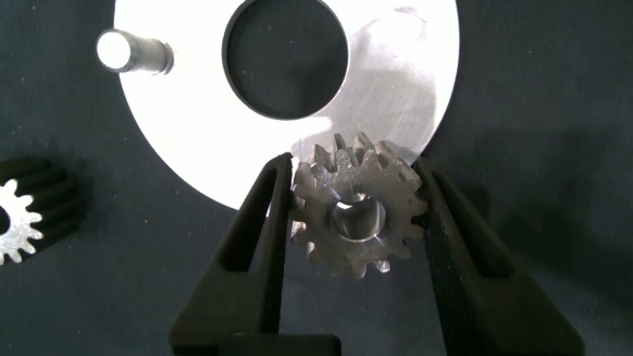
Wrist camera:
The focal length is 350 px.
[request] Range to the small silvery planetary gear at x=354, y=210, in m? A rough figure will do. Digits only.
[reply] 0.12
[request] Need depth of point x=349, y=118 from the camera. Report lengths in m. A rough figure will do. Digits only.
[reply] 0.15
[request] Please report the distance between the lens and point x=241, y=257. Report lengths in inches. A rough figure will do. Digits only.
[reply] 3
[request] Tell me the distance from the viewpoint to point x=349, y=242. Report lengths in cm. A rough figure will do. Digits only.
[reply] 11
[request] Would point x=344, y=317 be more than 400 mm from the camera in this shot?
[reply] No
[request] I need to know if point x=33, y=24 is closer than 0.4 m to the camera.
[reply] Yes
